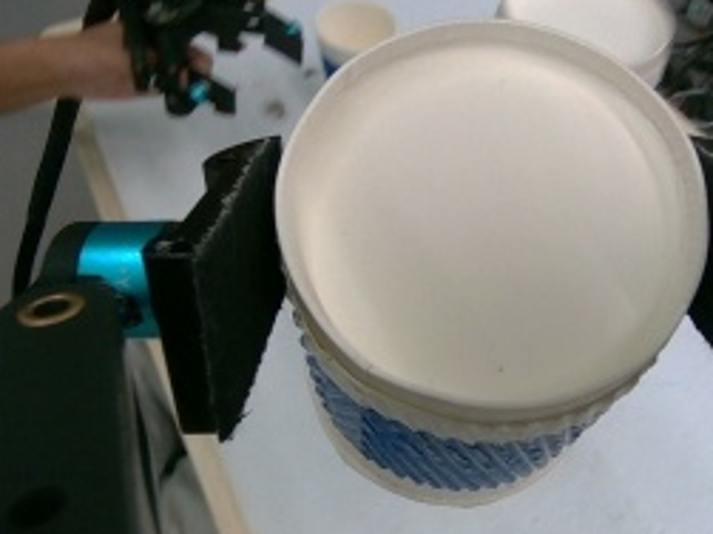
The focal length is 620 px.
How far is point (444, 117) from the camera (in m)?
0.096
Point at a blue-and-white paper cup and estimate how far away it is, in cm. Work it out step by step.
Pixel: (490, 197)
Edge pixels: (295, 304), (703, 205)
Size in the image = √((703 − 295)² + (304 − 205)²) = 420 px
Actual size ≈ 6.0 cm
Depth = focal length × actual size ÷ size in the image = 620 × 6.0 ÷ 420 = 8.9 cm
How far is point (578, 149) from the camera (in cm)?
9.4
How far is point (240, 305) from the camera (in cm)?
8.4
